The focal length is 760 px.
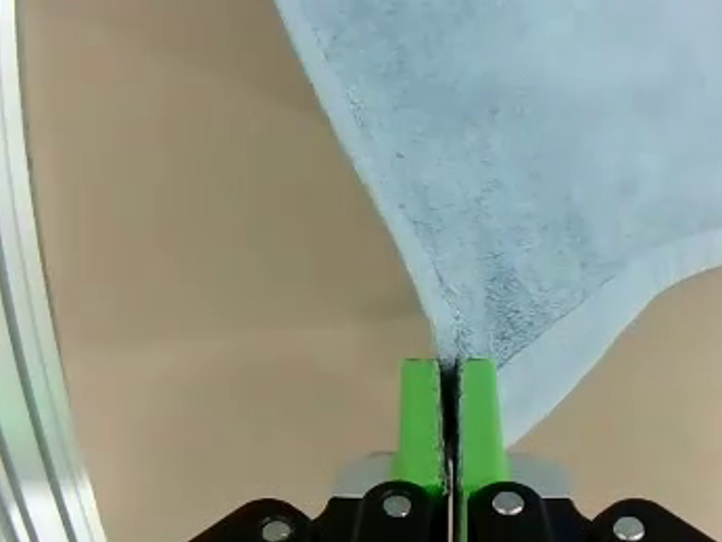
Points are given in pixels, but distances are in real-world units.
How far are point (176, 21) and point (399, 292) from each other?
132mm

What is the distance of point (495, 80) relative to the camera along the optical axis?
0.244m

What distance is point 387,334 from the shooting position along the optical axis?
300 millimetres

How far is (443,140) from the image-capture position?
0.853ft

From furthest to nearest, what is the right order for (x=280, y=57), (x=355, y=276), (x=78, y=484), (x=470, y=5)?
1. (x=78, y=484)
2. (x=355, y=276)
3. (x=280, y=57)
4. (x=470, y=5)

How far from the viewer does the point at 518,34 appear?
22.9 cm

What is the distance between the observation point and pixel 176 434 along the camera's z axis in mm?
305

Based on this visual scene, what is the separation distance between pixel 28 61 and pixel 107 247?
0.243 ft

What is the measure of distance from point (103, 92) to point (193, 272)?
0.074 m

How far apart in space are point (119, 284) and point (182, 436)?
71mm

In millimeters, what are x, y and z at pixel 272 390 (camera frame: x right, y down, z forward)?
(-36, 49, 303)

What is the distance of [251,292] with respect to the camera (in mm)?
287

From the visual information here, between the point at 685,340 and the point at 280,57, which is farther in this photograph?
the point at 685,340

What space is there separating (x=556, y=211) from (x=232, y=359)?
0.139 metres

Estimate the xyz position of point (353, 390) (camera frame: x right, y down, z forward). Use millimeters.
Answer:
(-3, 49, 307)

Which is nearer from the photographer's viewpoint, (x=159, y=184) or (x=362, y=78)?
(x=362, y=78)

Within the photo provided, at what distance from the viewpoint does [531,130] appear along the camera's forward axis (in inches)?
10.61

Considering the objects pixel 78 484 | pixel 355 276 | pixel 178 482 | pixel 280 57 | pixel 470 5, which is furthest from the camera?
pixel 78 484

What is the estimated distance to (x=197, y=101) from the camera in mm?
258

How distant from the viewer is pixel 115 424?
30.0cm

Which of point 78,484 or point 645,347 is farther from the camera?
point 78,484

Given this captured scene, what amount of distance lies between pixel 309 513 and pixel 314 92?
0.605 ft

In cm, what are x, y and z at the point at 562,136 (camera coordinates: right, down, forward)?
(7.5, -5.0, 27.4)
